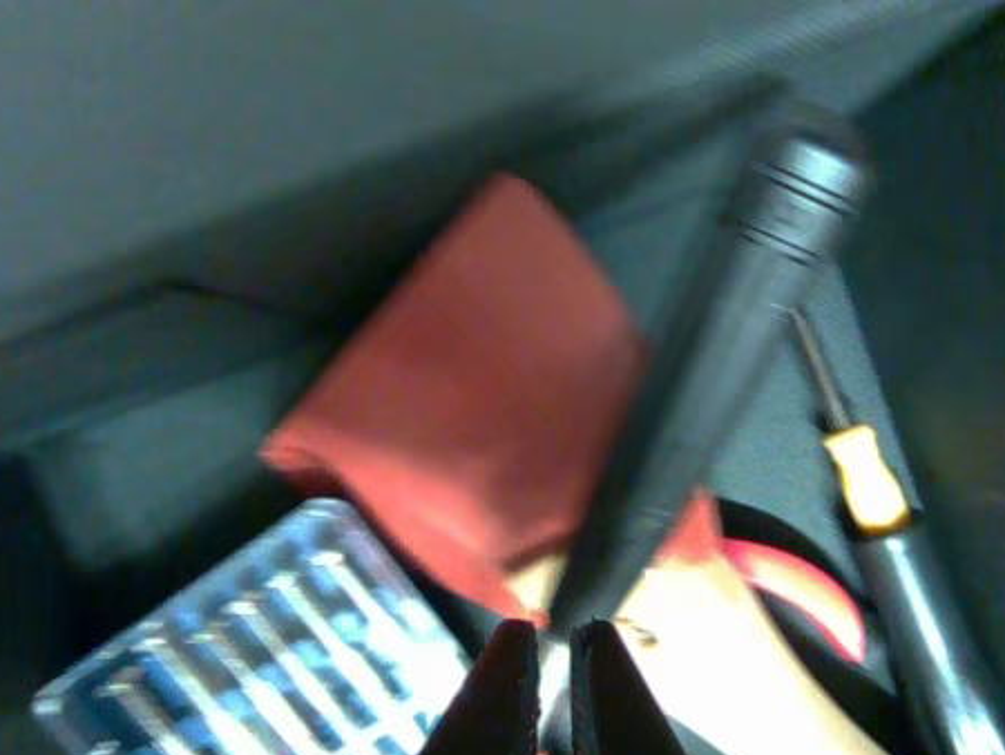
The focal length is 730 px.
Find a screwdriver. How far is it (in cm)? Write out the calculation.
Location: (941, 671)
Opposite edges: (862, 572), (930, 545)
Size in the image = √((930 - 862)² + (572 - 545)²) = 73 px
Actual size ≈ 1.6 cm
Distance = focal length × actual size / size in the image = 730 × 1.6 / 73 = 16.0 cm
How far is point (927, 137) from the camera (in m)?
0.122
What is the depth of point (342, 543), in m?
0.145
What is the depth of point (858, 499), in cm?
16.2
